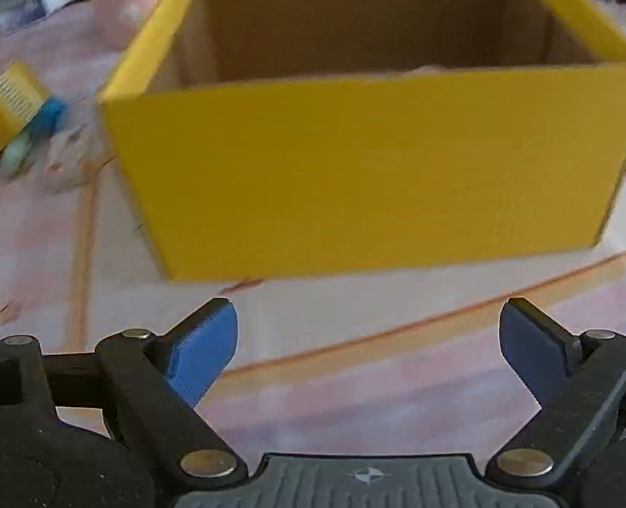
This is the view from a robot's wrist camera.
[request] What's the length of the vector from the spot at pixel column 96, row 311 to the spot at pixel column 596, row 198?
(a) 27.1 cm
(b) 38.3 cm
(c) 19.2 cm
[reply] a
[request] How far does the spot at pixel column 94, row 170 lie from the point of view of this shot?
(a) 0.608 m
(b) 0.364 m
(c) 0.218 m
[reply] b
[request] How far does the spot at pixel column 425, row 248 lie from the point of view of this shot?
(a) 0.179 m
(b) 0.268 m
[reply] b
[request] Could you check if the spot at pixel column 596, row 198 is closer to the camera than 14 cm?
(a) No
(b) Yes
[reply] a
